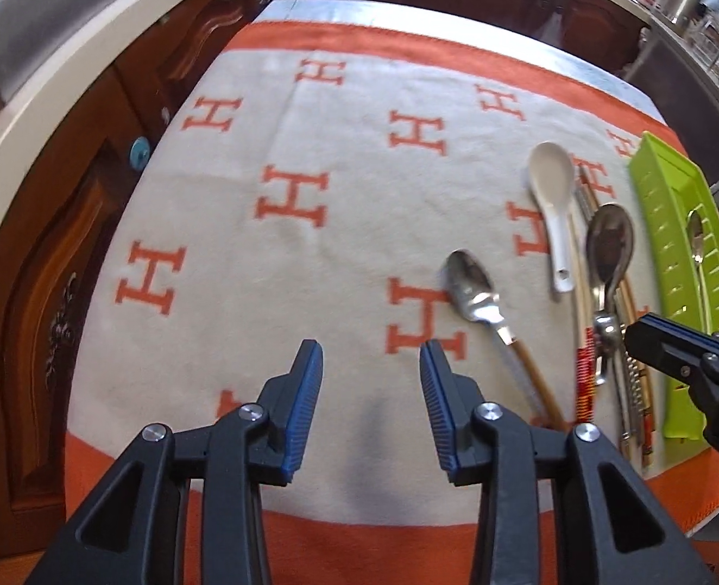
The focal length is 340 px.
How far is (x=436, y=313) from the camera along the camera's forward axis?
18.8 centimetres

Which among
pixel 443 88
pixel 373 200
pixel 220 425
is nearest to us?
pixel 220 425

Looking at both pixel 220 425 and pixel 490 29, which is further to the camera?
pixel 490 29

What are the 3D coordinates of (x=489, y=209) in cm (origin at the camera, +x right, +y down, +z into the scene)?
(9.2, -5.7, 21.7)

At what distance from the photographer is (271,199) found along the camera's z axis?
0.207m

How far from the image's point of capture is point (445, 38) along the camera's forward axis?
0.307 meters

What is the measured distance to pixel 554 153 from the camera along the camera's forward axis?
0.694 ft

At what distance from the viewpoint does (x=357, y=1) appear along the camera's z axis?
1.108 feet

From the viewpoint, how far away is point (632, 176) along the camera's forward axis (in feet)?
0.811

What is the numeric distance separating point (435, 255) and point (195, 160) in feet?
0.615

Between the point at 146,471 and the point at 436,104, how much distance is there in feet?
1.002

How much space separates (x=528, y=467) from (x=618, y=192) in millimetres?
307

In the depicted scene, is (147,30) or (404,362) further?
(147,30)

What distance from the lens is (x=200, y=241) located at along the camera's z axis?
0.635 ft

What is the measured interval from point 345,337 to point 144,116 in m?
0.339

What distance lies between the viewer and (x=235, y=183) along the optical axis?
0.689 feet

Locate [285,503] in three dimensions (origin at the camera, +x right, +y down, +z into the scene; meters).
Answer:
(-0.039, 0.111, 0.147)

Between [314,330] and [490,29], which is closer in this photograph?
[314,330]

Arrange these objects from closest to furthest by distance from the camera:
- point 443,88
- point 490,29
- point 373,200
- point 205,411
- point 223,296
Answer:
1. point 205,411
2. point 223,296
3. point 373,200
4. point 443,88
5. point 490,29

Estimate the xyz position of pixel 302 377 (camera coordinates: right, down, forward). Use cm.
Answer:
(-1.8, 2.7, 10.4)

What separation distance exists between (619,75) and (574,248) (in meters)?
1.134

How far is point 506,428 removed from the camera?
72 millimetres

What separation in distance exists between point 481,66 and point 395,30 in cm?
11.2
